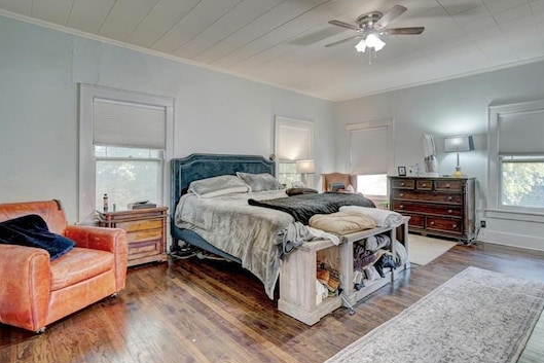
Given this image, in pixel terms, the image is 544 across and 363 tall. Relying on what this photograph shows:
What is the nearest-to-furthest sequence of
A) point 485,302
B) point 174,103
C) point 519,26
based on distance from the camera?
point 485,302 < point 519,26 < point 174,103

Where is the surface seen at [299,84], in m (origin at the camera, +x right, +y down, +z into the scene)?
(0.54, -1.86, 5.47)

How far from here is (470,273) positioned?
131 inches

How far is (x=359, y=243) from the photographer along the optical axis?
283 cm

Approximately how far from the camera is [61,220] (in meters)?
3.00

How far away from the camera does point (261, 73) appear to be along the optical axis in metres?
4.81

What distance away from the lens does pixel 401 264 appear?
336cm

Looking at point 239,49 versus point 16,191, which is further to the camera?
point 239,49

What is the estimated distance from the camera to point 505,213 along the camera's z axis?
4.52 metres

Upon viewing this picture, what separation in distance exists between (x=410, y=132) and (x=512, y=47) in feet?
6.81

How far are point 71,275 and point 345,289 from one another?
87.3 inches

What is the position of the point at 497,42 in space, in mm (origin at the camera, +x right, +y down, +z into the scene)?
(2867, -1768, 3540)

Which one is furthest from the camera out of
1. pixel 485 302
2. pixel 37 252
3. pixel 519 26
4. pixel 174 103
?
pixel 174 103

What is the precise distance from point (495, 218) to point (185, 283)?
4.78 m

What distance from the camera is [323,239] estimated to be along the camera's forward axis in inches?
96.0

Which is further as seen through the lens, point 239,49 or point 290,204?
point 239,49

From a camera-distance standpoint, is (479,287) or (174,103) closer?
(479,287)

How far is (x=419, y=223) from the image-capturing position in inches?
197

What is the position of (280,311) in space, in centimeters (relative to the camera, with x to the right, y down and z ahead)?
(7, 110, 251)

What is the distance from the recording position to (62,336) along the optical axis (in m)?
2.18

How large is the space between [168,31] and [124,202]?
222cm

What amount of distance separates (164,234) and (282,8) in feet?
9.76

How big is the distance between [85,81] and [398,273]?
14.1ft
